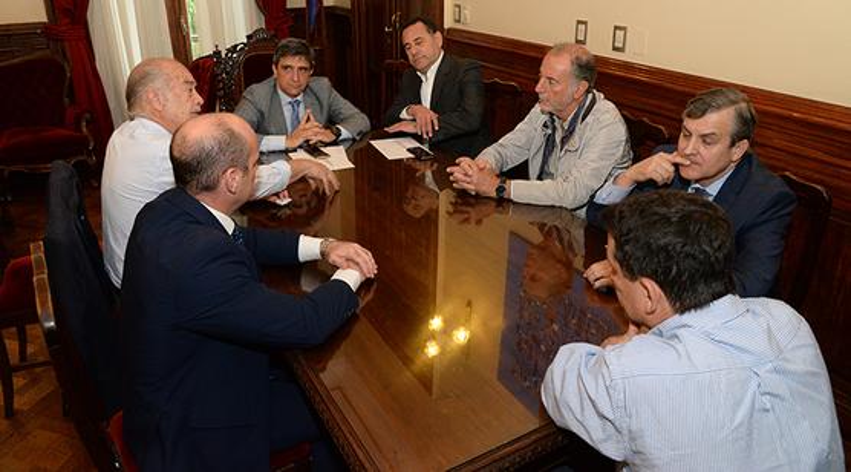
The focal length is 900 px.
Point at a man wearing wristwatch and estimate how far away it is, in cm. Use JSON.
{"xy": [554, 140], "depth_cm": 377.7}
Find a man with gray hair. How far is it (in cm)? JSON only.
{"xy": [150, 154], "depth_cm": 315.9}
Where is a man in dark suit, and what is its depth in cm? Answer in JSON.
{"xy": [717, 181], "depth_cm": 300.8}
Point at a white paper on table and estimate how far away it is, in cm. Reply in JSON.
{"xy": [331, 160], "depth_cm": 398.5}
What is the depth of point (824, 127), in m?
3.501
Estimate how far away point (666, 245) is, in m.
2.162
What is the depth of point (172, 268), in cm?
237.9
